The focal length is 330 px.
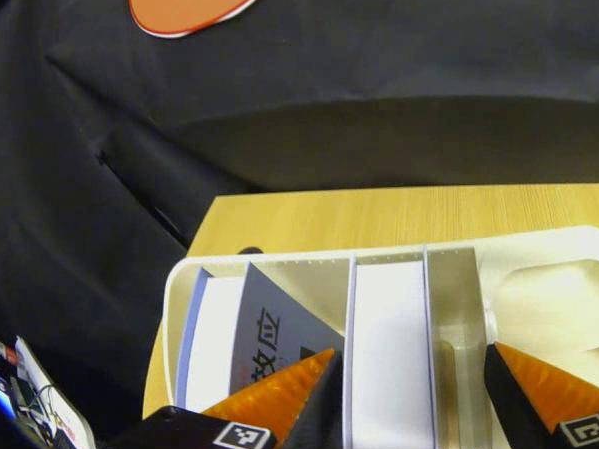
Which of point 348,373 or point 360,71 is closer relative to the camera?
point 348,373

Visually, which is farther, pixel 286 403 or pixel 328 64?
pixel 328 64

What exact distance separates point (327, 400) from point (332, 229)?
1.126ft

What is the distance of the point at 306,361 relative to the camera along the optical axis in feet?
0.454

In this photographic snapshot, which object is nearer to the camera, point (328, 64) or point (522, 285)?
point (522, 285)

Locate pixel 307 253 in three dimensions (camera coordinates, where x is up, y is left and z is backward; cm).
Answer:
(-2.1, -0.5, -20.5)

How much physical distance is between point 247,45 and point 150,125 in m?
0.267

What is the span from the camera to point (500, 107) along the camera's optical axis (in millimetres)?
280

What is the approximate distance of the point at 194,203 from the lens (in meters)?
0.702

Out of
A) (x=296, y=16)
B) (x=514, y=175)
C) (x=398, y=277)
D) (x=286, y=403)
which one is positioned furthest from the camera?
(x=514, y=175)

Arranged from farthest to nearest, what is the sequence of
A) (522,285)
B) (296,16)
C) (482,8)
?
(296,16)
(482,8)
(522,285)

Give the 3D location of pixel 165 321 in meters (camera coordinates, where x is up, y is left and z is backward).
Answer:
(-0.085, 0.115, -0.232)

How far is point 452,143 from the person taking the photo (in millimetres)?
351

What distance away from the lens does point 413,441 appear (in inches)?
3.10

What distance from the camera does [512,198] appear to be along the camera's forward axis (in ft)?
1.175

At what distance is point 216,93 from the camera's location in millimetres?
402

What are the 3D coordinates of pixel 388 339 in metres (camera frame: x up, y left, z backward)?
(-0.048, -0.030, -0.107)

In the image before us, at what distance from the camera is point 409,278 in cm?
11.9

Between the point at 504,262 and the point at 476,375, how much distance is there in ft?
0.583

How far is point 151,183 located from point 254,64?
1.435 feet

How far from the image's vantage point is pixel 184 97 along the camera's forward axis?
1.387 feet

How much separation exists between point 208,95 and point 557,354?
49.3 cm

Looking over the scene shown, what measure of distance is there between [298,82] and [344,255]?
272 millimetres
